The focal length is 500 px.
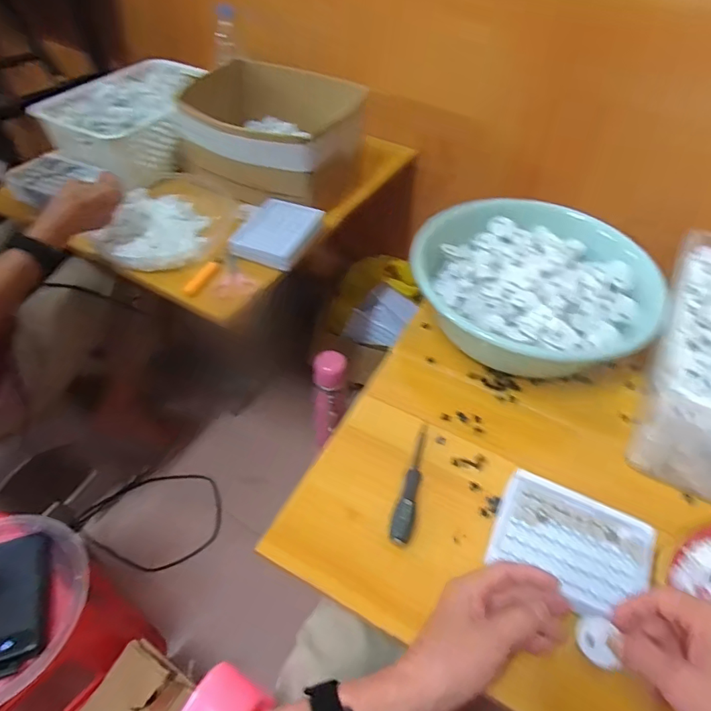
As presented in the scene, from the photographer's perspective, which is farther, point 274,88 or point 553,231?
point 274,88

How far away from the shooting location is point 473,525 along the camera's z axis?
1.627ft

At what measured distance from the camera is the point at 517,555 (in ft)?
1.475

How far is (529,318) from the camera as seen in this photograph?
1.949 feet

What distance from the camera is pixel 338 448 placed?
51.1 cm

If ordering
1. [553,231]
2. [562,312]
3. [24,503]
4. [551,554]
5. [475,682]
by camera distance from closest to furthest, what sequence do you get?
1. [475,682]
2. [551,554]
3. [562,312]
4. [553,231]
5. [24,503]

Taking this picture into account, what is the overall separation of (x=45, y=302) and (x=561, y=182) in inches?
32.66

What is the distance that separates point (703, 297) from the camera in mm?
527

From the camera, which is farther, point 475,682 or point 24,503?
point 24,503

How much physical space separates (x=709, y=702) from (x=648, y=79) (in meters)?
0.709

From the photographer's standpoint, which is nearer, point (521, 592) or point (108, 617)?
point (521, 592)

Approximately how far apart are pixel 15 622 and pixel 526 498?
1.942 feet

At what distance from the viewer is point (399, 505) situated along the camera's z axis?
49.2 centimetres

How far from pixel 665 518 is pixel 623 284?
283 mm

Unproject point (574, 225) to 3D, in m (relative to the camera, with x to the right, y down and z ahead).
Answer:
(0.297, -0.176, 0.673)

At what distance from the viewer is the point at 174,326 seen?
3.281 feet

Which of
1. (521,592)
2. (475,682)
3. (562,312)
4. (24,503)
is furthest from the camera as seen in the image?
(24,503)

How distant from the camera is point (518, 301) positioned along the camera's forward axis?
1.991ft

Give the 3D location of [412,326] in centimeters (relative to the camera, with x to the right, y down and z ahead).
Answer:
(7.6, -3.9, 66.4)

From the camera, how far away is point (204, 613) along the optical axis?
0.872m

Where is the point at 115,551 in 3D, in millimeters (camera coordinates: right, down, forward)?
(-419, 342, 864)

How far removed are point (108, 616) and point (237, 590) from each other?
235 millimetres

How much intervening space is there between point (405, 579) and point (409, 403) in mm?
192
